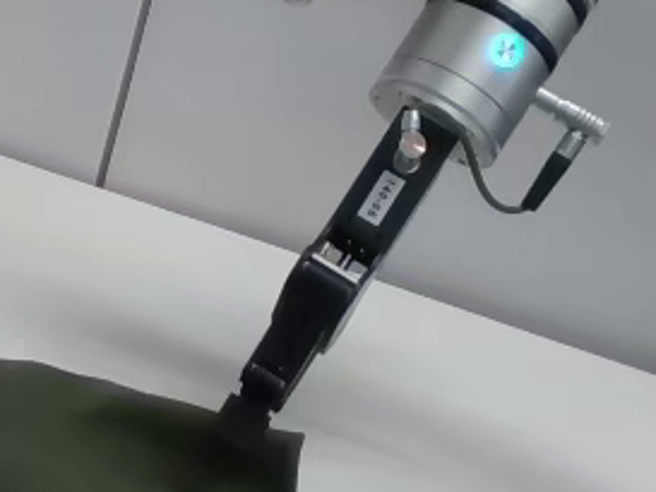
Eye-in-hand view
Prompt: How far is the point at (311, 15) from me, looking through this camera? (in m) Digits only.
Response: 0.843

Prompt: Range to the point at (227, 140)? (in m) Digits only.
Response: 0.872

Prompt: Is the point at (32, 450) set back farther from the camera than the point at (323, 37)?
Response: no

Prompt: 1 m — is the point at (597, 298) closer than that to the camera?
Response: yes

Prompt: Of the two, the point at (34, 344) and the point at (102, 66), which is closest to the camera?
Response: point at (34, 344)

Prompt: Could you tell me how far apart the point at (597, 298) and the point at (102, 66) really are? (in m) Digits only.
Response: 0.319

